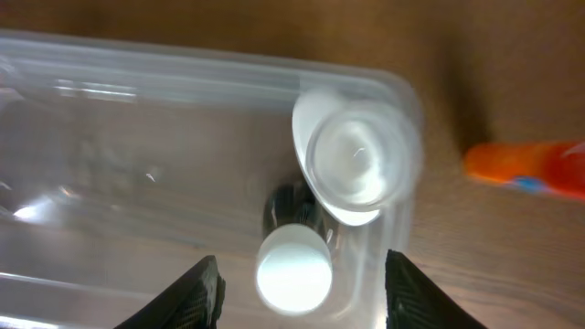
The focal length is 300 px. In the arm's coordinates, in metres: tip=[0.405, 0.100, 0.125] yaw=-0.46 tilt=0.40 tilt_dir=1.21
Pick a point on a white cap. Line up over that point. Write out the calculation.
White cap: pixel (293, 265)
Going straight down, the gripper lands at: (292, 249)
Offset right in the picture ~ 0.001 m
Offset up in the picture ~ -0.006 m
Picture right, in the arm's axes = (cos(yaw), sin(yaw)) = (cos(-0.46), sin(-0.46)) = (0.896, -0.444)
Picture up, in the arm's axes = (-sin(yaw), cos(yaw)) = (0.444, 0.896)
Move = offset right * picture right + offset up * picture up = 0.001 * (0.896, -0.444) + (-0.006) * (0.444, 0.896) = (-0.002, -0.006) m
Target = tip + move = (0.405, 0.100) + (-0.002, -0.006) = (0.403, 0.094) m
Distance to move = sqrt((-0.002)**2 + (-0.006)**2) = 0.006 m
Already lined up (within 0.02 m)? 0.006 < 0.02, so yes
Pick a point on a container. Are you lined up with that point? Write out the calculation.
Container: pixel (147, 149)
Going straight down, the gripper lands at: (292, 249)
Offset right in the picture ~ -0.117 m
Offset up in the picture ~ 0.041 m
Picture right, in the arm's axes = (cos(yaw), sin(yaw)) = (cos(-0.46), sin(-0.46)) = (0.896, -0.444)
Picture up, in the arm's axes = (-sin(yaw), cos(yaw)) = (0.444, 0.896)
Move = offset right * picture right + offset up * picture up = -0.117 * (0.896, -0.444) + 0.041 * (0.444, 0.896) = (-0.087, 0.089) m
Target = tip + move = (0.405, 0.100) + (-0.087, 0.089) = (0.318, 0.189) m
Distance to move = sqrt((-0.087)**2 + 0.089**2) = 0.124 m
Lined up (within 0.02 m)? 0.124 >= 0.02, so no
